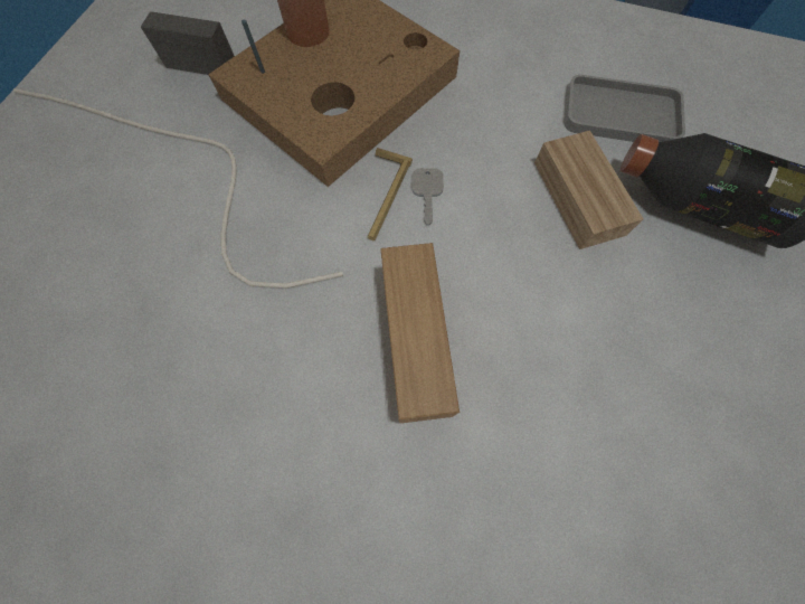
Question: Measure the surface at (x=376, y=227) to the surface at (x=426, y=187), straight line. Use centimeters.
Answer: Around 6 centimetres

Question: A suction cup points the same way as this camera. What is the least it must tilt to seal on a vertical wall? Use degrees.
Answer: Around 70°

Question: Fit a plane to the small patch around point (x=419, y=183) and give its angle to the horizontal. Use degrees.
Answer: Around 0°

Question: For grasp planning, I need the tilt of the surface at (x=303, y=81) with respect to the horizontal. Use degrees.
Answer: Around 0°

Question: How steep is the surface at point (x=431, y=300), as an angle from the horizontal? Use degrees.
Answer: Around 0°

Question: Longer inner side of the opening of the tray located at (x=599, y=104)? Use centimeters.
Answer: Around 10 centimetres

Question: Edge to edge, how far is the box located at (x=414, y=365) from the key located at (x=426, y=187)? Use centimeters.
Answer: Around 4 centimetres

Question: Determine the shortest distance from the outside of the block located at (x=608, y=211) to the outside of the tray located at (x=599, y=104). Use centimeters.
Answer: Around 2 centimetres

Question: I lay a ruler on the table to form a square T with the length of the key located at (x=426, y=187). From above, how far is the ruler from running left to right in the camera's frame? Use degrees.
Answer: Around 2°

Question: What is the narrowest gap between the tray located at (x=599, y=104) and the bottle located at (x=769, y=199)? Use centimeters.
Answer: Around 3 centimetres

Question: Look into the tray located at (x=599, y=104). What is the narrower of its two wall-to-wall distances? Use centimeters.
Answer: Around 6 centimetres

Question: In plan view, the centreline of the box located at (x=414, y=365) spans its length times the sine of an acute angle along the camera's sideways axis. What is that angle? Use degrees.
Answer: Around 6°

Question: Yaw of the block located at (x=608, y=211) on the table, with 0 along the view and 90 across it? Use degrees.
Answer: Around 16°

